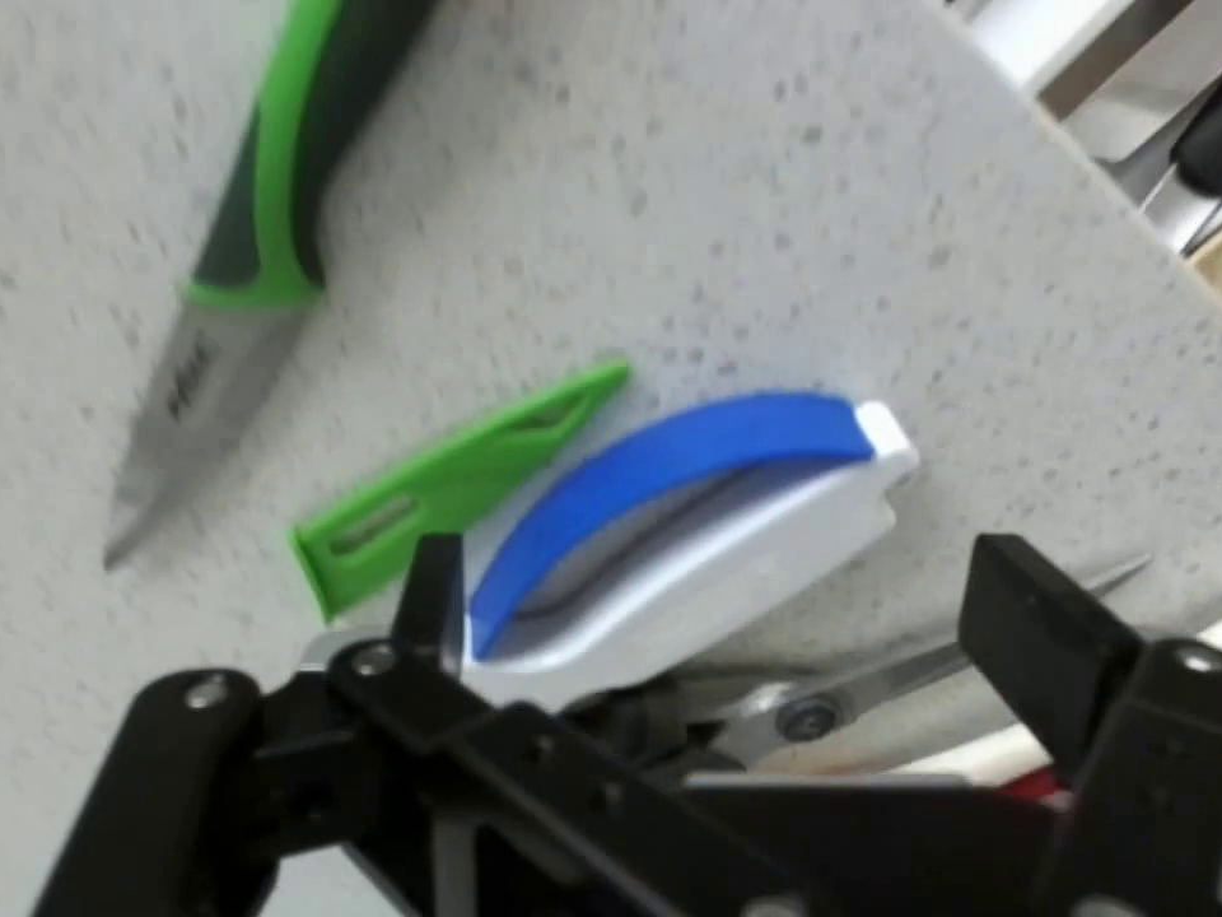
Treated as a south-up map, would the green sheath near (x=461, y=484) lie to the north of the green-and-black paring knife near (x=257, y=280)?
Options: yes | no
Answer:
yes
Suppose a toss meant for the blue-and-white cutter near (x=741, y=578) hit the green-and-black paring knife near (x=257, y=280) instead. Did it go wide to the left or right of the target, as seen by the camera?
Options: right | left
Answer:
left
Reading the image from its top edge downward, does the green-and-black paring knife near (x=257, y=280) come after the blue-and-white cutter near (x=741, y=578)?
Options: yes | no
Answer:
no
Reading the image from right to left, which do you come to first, the green sheath near (x=461, y=484) or the blue-and-white cutter near (x=741, y=578)?
Options: the green sheath | the blue-and-white cutter
Answer:
the blue-and-white cutter
Suppose the image is mirrored so that its top and bottom trade places. Is the green-and-black paring knife near (x=257, y=280) then on the right or left side?
Options: right | left
Answer:
left
